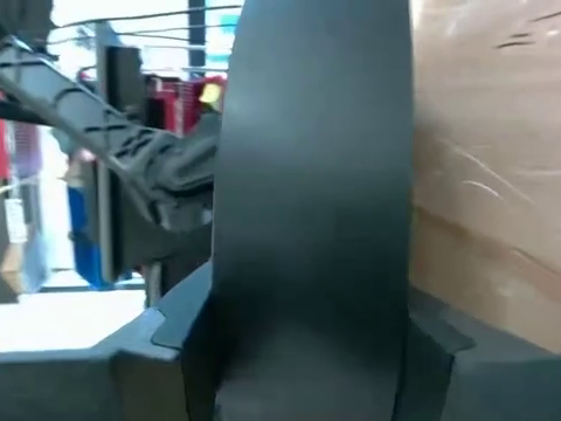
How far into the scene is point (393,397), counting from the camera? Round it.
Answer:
It's 8cm away.
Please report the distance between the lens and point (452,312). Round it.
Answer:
Point (452,312) sits about 7cm away.
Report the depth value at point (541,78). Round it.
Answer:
Estimated at 13cm.
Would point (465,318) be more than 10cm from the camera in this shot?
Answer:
No.
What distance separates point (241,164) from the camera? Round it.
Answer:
Approximately 8cm.
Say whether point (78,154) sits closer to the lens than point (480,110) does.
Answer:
No.
